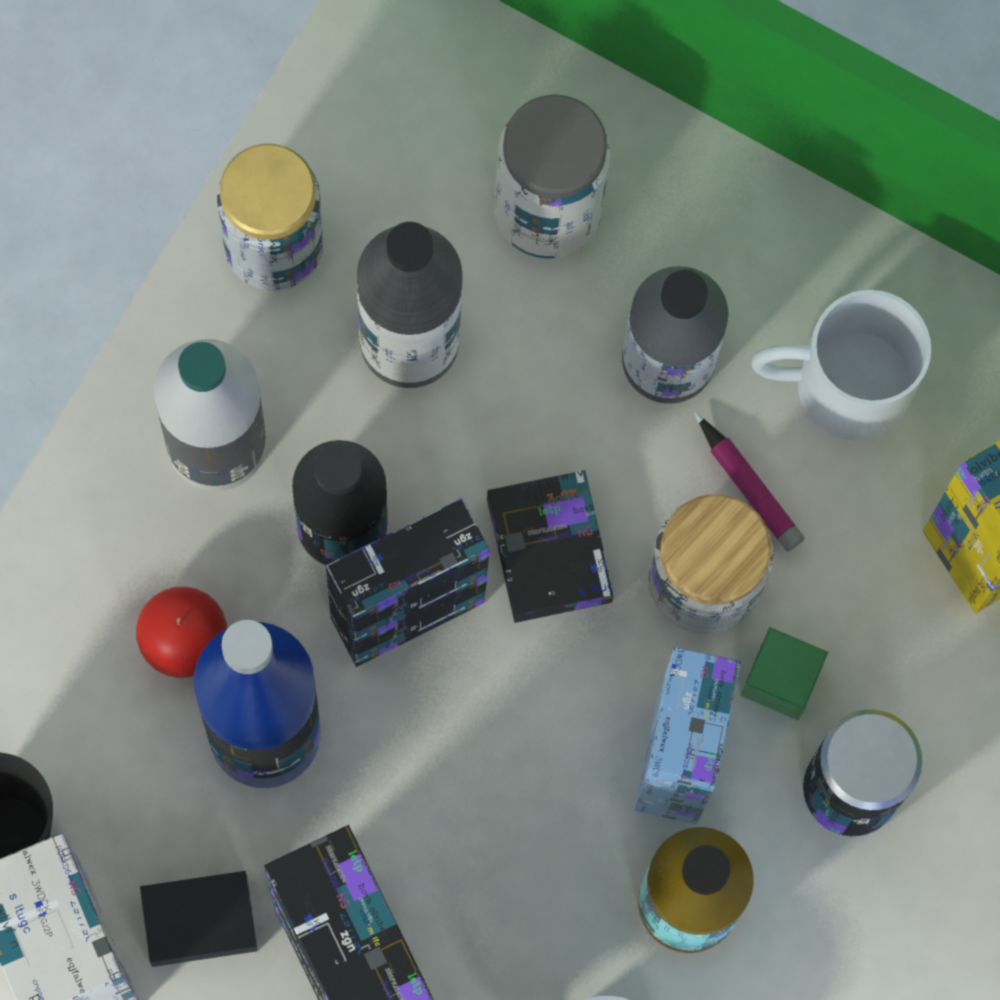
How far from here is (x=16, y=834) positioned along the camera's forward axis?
2565mm

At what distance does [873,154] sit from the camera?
2599 mm

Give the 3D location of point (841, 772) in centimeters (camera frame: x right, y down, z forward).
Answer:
(22.1, 17.6, 246.8)

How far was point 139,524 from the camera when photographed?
8.600 feet

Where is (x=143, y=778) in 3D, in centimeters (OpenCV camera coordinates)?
(-24.1, 18.8, 258.0)

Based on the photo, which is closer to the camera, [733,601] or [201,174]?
[733,601]

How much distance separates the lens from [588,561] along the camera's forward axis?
259.4 cm

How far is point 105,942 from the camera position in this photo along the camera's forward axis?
238.3 cm

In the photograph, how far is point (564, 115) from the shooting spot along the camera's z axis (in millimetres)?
2546

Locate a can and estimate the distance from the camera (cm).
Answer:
[862, 772], 246.9 cm

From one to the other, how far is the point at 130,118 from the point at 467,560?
1.29 metres

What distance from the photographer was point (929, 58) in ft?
12.02

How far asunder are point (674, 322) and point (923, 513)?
0.25 m

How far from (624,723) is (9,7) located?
134.5 cm

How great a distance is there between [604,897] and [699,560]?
0.24m

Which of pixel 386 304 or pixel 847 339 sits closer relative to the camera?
pixel 386 304

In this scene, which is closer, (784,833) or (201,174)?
(784,833)

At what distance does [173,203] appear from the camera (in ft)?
11.85
